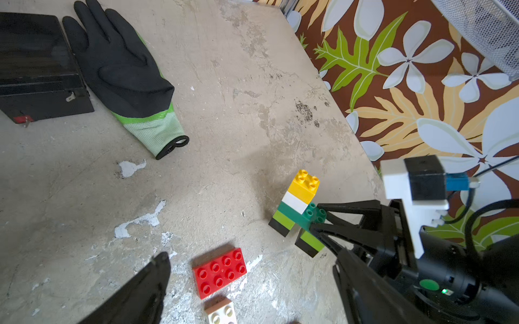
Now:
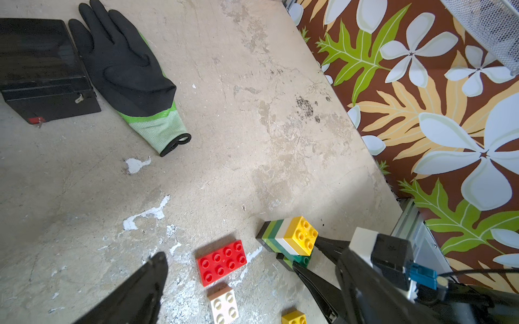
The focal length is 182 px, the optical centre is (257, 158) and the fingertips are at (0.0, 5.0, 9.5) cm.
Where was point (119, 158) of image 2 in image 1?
[112, 160]
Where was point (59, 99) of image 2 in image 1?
[49, 97]
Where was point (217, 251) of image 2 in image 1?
[215, 260]
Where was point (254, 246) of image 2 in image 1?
[254, 255]
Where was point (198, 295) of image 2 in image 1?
[194, 308]
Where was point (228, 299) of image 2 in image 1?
[227, 312]
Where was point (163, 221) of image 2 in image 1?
[158, 228]
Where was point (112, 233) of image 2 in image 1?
[102, 241]
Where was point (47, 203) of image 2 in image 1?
[31, 208]
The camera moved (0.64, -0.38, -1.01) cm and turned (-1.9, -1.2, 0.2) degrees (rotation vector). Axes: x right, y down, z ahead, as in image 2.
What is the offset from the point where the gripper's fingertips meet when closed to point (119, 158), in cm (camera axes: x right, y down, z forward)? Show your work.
In image 1: (112, 160)
Lens distortion: small
With the camera's turn undone = (112, 160) rotated by (1.9, 1.2, -0.2) degrees = (118, 154)
Parallax in y = 154 - 158 = -4 px, too small to triangulate
Depth by eye ≈ 24.5 cm
Right of the camera = (x - centre x) · depth / focal length = (119 - 257) · 24.5 / 182 = -18.6 cm
Down from the camera = (y - centre y) · depth / focal length = (158 - 158) · 24.5 / 182 = 0.0 cm
From the fingertips = (right, down, depth) - fingertips = (-18.6, 0.0, 24.5) - (0.0, 5.0, 9.5) = (-18.6, -5.0, 15.0) cm
If I closed now, would that point be between the fingertips? no
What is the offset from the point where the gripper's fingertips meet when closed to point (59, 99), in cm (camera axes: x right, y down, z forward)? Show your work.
In image 1: (49, 97)
Lens distortion: small
With the camera's turn undone = (49, 97) rotated by (1.9, 1.2, -0.2) degrees = (55, 92)
Parallax in y = 92 - 99 = -7 px, too small to triangulate
Depth by eye ≈ 20.2 cm
Right of the camera ≈ -21.9 cm
Down from the camera ≈ -6.2 cm
From the fingertips = (right, down, depth) - fingertips = (-21.9, -6.2, 20.2) - (0.0, 5.0, 9.5) = (-21.9, -11.2, 10.7) cm
If I closed now, would that point be between the fingertips? no
